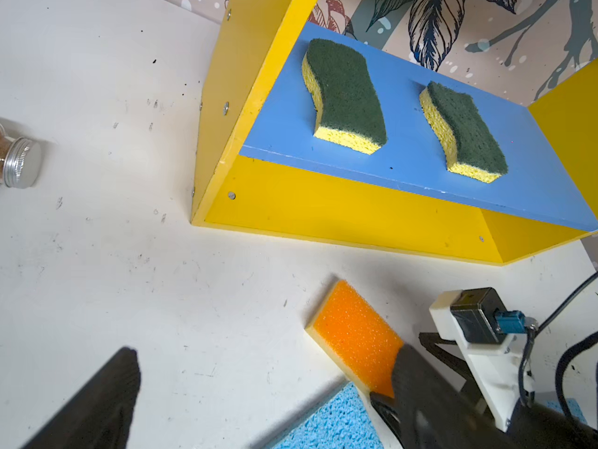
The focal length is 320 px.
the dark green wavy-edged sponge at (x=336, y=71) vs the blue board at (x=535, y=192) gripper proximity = The dark green wavy-edged sponge
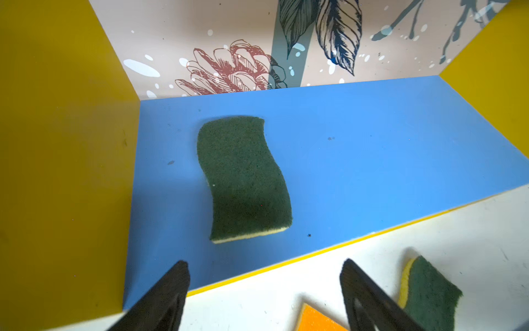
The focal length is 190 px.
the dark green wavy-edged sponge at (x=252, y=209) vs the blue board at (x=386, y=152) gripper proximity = The dark green wavy-edged sponge
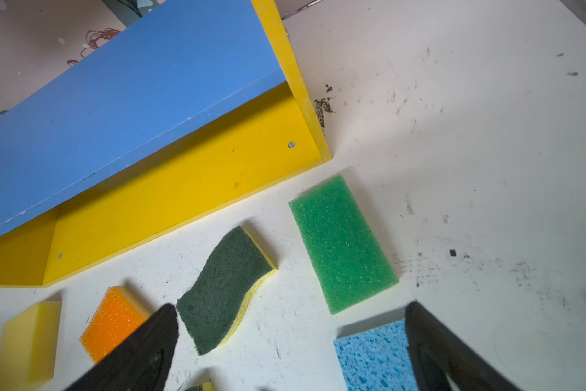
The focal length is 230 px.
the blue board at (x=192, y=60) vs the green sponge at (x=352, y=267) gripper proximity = The green sponge
